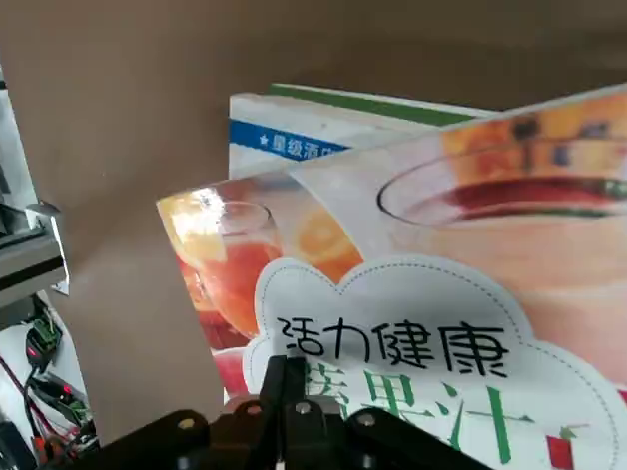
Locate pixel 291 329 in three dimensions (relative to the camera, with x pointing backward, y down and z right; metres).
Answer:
(-0.146, 0.036, -0.009)

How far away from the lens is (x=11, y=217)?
36.6cm

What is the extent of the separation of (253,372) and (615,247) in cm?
13.4

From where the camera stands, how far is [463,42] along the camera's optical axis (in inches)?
5.40

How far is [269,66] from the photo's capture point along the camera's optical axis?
0.580 ft

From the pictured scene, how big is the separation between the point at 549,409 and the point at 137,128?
9.56 inches

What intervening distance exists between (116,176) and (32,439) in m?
0.497

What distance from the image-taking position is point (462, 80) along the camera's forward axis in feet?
0.463

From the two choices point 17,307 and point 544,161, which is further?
point 17,307

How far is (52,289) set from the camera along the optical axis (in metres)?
0.343

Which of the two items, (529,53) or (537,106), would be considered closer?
(537,106)

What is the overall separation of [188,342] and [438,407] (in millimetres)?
202

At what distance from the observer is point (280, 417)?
0.117m

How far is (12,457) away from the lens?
1.950 ft

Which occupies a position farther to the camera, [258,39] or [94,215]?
[94,215]

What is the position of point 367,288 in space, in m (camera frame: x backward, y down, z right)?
(-0.125, 0.017, 0.018)

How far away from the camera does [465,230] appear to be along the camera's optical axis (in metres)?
0.105

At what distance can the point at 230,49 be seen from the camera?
184 mm

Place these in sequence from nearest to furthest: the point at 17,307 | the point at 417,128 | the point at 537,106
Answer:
the point at 537,106, the point at 417,128, the point at 17,307

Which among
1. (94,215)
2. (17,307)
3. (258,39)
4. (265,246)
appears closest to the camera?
(265,246)

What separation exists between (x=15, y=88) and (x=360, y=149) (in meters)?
0.299

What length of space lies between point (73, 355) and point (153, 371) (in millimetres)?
161

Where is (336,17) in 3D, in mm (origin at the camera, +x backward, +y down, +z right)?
(-155, -88, 9)
